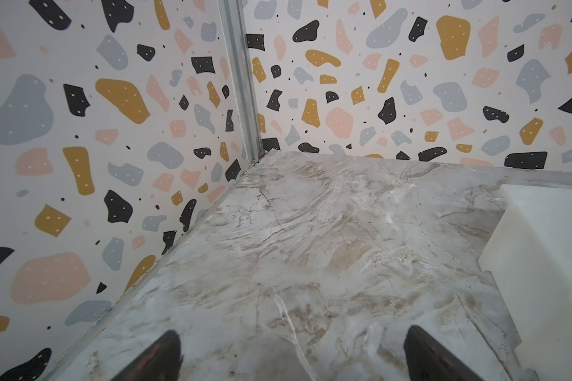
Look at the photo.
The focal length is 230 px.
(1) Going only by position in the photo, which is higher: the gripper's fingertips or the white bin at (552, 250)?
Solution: The white bin at (552, 250).
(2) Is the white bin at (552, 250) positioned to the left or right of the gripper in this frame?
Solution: Right.
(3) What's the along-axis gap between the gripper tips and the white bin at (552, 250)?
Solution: Around 2.6 in.
